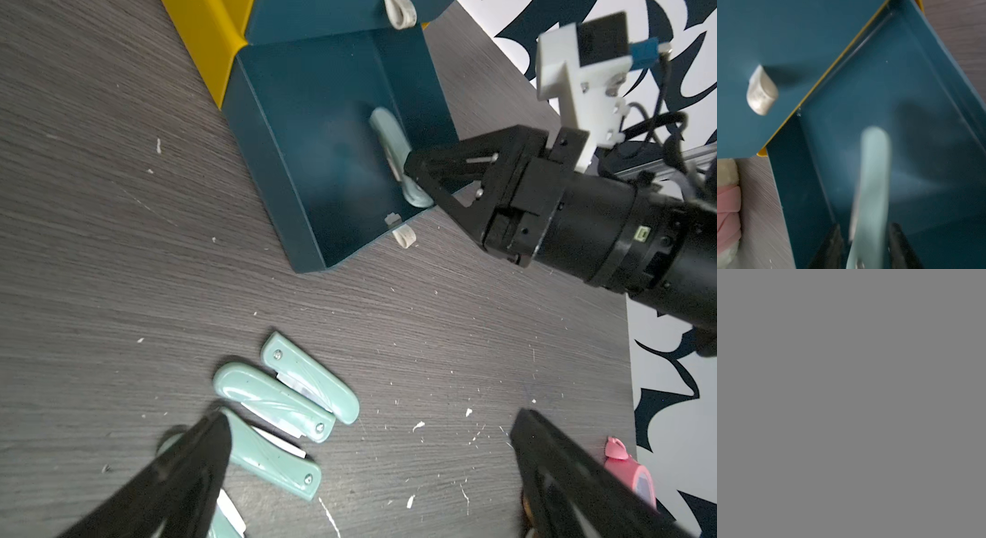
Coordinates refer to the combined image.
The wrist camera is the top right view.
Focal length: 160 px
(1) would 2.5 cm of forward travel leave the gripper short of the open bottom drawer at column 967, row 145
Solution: yes
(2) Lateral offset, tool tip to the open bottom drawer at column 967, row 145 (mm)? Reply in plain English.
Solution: Taken left-right from the claw, the open bottom drawer at column 967, row 145 is located 80 mm to the right.
